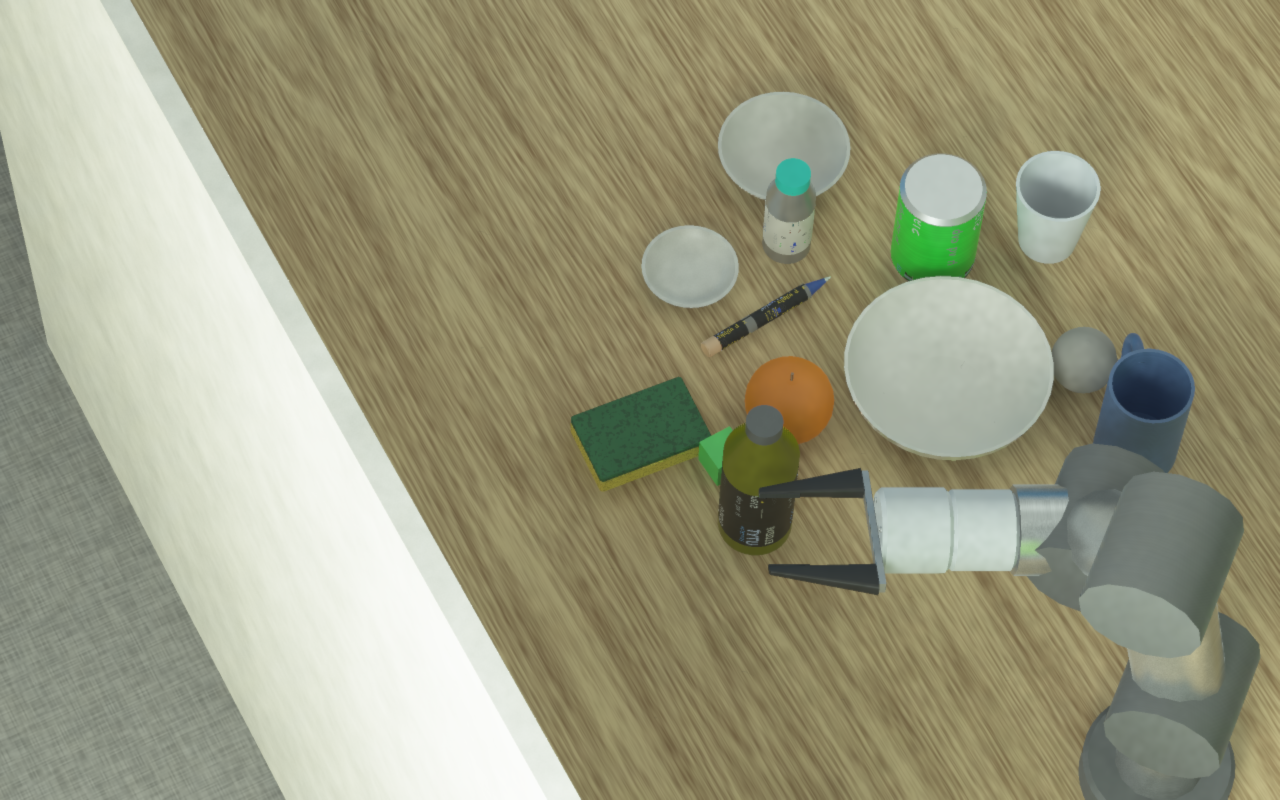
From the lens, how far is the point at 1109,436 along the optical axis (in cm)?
318.7

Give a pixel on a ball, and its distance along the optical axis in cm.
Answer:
[1083, 359], 322.5 cm

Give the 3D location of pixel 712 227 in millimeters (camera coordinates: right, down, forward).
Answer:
(64, -151, 3346)

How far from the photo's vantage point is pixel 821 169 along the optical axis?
3371 millimetres

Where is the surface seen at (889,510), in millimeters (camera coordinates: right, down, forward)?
(195, 87, 2987)

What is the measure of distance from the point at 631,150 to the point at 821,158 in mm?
169

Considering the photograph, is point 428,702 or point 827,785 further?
point 827,785

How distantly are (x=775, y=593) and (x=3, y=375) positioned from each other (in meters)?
1.130

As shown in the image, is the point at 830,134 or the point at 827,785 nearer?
the point at 827,785

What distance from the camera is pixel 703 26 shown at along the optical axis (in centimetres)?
345.5

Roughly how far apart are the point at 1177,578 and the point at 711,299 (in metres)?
0.671

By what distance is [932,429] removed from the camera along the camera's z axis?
10.642 feet

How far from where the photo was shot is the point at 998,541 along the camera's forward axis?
2.993 meters

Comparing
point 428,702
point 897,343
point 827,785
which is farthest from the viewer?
point 897,343

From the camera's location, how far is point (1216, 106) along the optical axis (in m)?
3.422

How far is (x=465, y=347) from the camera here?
3.280 m

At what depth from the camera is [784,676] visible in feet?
10.265

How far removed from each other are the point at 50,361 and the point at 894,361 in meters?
1.091

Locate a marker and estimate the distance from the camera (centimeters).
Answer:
(761, 317), 328.5 centimeters
